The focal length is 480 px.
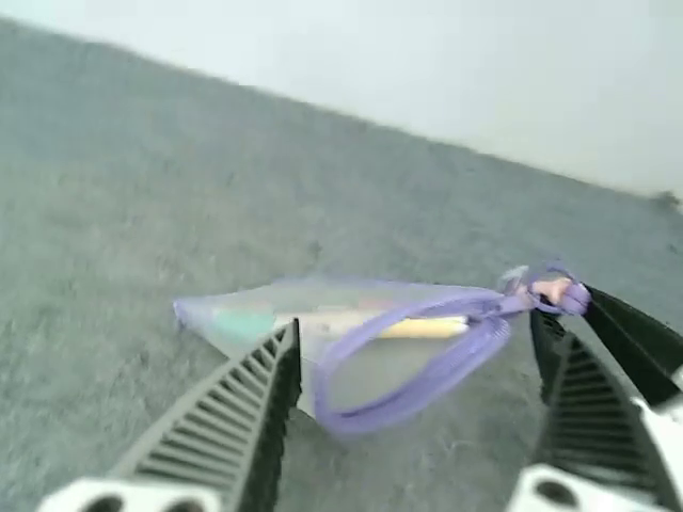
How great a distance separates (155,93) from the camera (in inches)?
19.08

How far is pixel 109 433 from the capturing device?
0.311 metres

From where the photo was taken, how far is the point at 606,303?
0.742ft

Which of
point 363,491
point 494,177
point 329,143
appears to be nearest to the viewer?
point 363,491

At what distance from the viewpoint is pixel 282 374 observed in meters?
0.102

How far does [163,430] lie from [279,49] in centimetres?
49.7

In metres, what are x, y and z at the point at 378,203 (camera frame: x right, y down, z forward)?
(0.042, -0.058, 0.518)

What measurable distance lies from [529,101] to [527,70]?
0.152 ft

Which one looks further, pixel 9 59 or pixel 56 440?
pixel 9 59

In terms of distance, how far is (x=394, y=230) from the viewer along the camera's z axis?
19.85 inches

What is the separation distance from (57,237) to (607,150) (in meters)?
0.667

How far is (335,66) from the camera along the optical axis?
1.741 ft

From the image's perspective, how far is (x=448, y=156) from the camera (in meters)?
0.610

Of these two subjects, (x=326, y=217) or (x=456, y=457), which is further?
(x=326, y=217)

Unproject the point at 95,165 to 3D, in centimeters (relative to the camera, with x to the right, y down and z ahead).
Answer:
(-20.9, -7.8, 41.5)

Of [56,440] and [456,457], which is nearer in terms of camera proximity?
[56,440]

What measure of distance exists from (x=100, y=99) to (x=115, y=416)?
298 millimetres

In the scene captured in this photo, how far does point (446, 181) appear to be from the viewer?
581 millimetres

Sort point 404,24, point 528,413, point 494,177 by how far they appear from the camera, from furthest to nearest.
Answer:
point 494,177
point 404,24
point 528,413

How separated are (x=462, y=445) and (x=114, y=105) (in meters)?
0.438

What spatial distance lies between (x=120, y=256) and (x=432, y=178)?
14.06 inches

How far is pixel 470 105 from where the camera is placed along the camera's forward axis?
58.4 cm

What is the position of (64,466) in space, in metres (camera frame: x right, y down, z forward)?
(-0.167, 0.127, 0.293)
